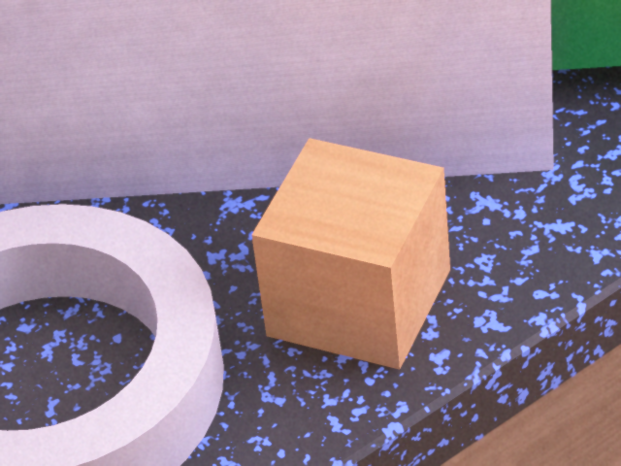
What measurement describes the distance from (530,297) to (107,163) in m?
0.146

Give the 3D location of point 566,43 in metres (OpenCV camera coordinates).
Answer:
(0.083, -0.062, 0.771)

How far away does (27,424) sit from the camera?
0.712 meters

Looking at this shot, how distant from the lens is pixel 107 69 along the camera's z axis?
741 millimetres

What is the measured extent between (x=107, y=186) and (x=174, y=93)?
47 millimetres

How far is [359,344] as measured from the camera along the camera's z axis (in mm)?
714

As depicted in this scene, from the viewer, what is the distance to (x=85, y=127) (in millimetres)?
758

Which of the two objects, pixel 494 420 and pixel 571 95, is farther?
pixel 571 95

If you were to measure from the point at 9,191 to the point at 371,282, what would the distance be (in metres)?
0.148

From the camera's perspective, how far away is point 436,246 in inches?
28.44

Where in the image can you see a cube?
(352, 252)

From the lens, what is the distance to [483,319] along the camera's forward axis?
0.726 meters

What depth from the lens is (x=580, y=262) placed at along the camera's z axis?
74.0 centimetres

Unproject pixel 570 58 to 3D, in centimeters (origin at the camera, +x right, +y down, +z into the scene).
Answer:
(8.5, -5.7, 77.5)

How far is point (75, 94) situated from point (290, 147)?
72 mm

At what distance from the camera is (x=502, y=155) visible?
2.515 feet

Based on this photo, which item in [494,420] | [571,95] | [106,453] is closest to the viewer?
[106,453]

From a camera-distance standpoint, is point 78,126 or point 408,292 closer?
point 408,292
